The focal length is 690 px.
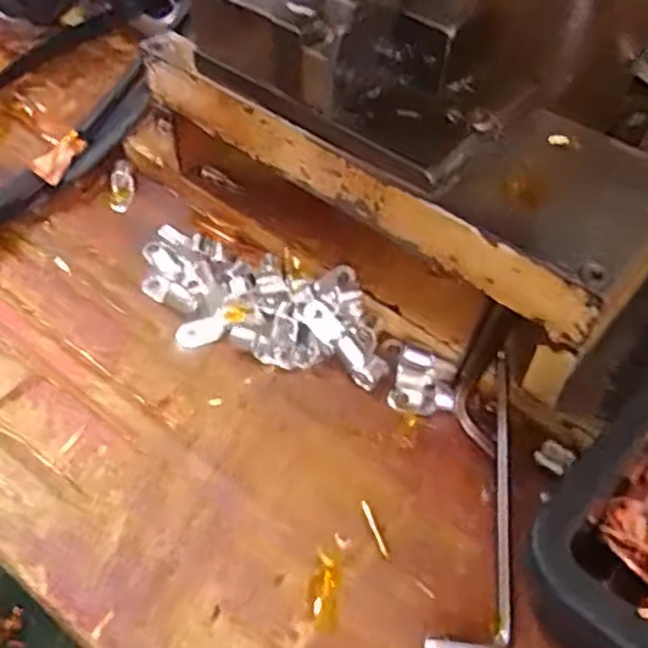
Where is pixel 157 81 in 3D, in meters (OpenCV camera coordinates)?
(-0.080, -0.116, 0.331)

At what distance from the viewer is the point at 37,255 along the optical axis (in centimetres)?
35.2

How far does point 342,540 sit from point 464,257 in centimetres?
11.5

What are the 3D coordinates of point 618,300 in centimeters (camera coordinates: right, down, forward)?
(10.8, -0.9, 25.5)

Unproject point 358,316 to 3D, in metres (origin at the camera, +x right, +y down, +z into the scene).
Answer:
(0.016, -0.004, 0.319)

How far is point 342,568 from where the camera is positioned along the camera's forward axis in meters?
0.253

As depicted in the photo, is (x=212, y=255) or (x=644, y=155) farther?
(x=212, y=255)

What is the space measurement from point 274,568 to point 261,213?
0.179 m

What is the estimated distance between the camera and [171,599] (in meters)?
0.244

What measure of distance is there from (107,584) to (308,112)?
193 mm

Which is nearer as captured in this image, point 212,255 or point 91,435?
point 91,435

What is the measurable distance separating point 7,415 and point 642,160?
0.281m

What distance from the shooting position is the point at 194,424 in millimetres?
290

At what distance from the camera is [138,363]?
0.310m

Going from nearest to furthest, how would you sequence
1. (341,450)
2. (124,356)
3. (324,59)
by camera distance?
(324,59) < (341,450) < (124,356)

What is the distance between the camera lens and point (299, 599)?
0.799ft

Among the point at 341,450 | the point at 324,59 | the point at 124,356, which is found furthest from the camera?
the point at 124,356

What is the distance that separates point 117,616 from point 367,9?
23.5 cm

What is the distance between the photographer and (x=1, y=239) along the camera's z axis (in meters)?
0.356

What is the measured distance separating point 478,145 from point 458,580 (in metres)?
0.163

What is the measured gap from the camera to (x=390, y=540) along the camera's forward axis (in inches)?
10.23

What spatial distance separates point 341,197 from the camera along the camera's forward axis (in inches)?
11.44

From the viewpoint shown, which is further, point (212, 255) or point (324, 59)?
point (212, 255)
